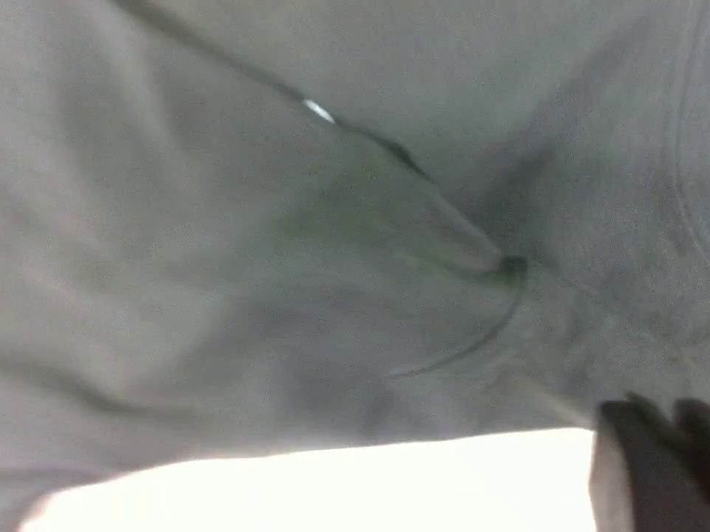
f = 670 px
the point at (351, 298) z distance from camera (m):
0.23
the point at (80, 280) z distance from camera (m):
0.24
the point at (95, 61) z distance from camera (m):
0.21
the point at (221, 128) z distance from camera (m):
0.21
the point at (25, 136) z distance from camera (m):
0.22
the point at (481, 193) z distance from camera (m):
0.21
